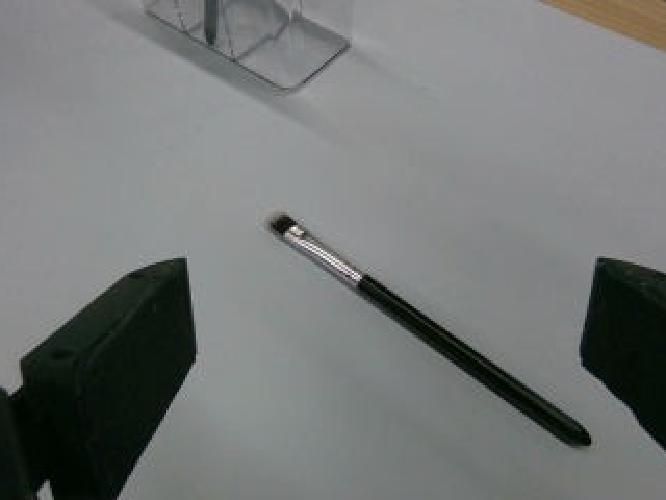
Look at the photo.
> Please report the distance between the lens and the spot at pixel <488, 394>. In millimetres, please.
The range from the camera to the spot at pixel <488, 394> is 170 mm.
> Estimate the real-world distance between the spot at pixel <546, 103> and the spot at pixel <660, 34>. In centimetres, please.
The estimated distance from the spot at pixel <660, 34> to the spot at pixel <546, 103> is 14.5 cm.
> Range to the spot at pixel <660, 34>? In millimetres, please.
The spot at pixel <660, 34> is at a depth of 308 mm.
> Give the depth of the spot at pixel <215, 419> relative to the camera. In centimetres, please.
The camera sees the spot at pixel <215, 419> at a depth of 16.7 cm.
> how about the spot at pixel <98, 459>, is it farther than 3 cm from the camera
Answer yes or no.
yes
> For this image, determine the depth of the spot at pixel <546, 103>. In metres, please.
From where the picture was taken, the spot at pixel <546, 103> is about 0.248 m away.
